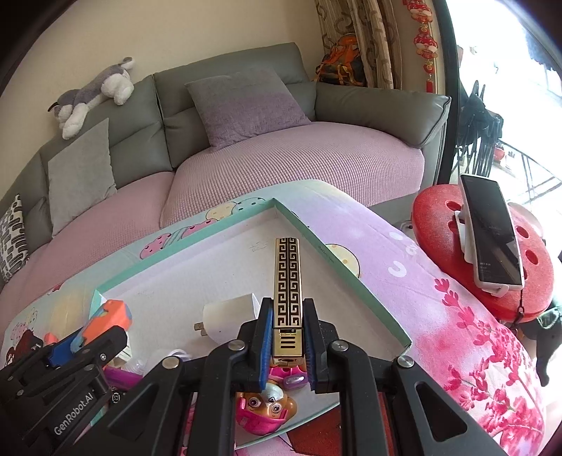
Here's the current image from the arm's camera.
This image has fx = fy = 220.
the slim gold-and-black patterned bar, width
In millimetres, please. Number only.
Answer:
15
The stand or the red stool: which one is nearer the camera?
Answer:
stand
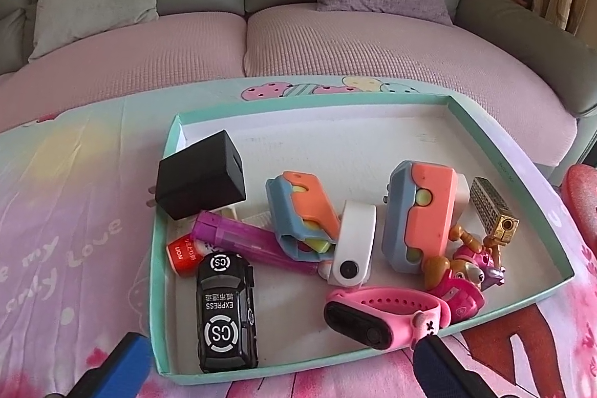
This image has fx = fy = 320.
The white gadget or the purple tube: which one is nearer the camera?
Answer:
white gadget
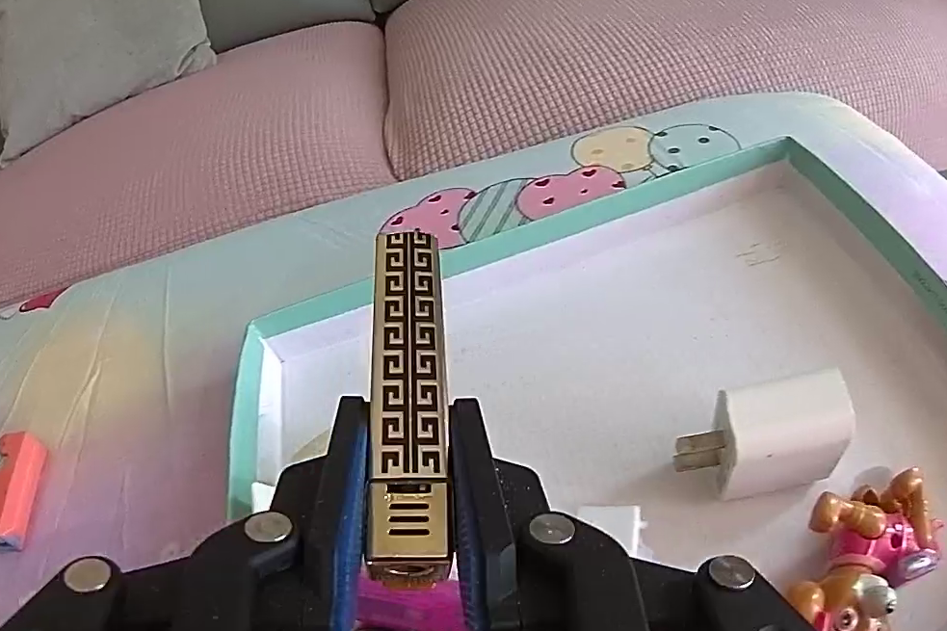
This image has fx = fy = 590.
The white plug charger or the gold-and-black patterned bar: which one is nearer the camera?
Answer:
gold-and-black patterned bar
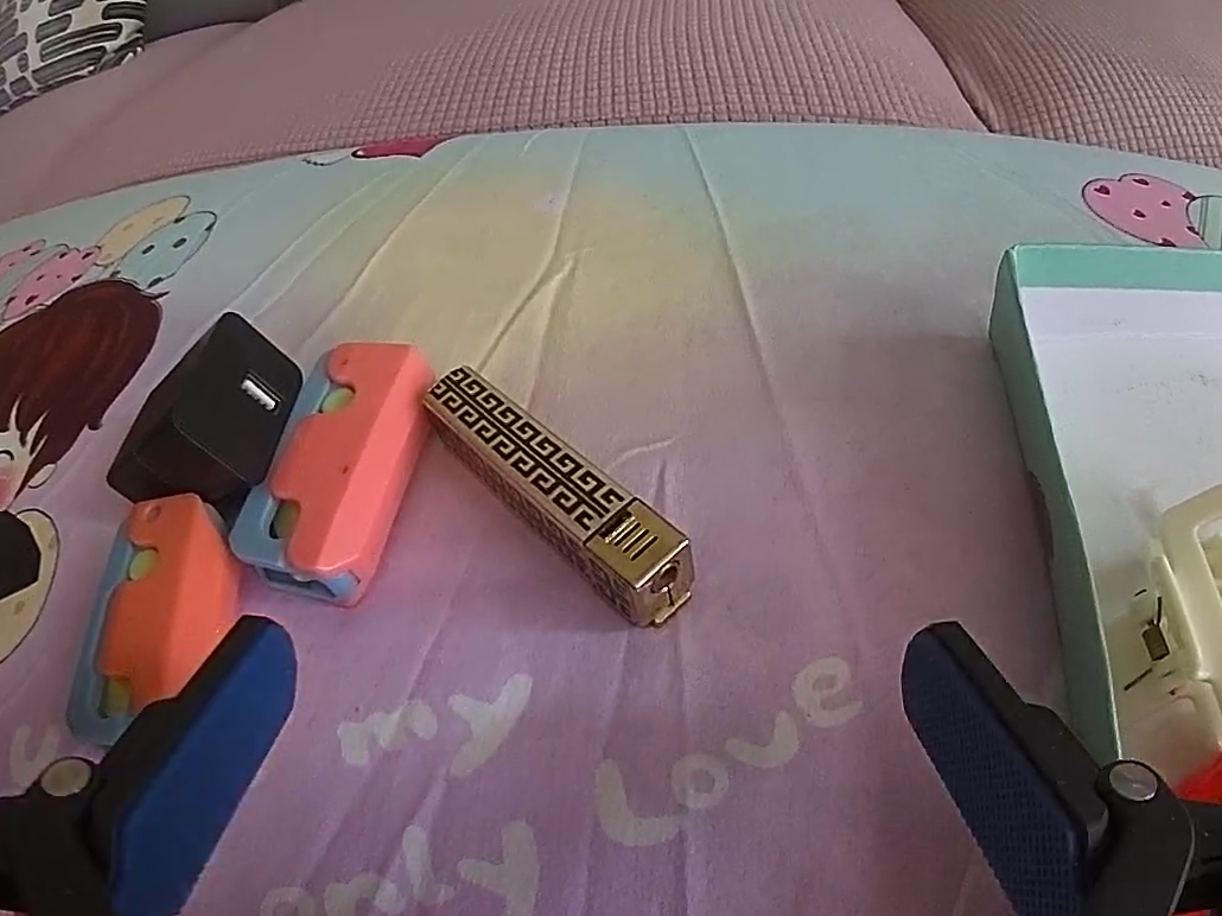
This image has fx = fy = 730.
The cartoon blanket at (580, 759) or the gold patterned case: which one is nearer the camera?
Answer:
cartoon blanket
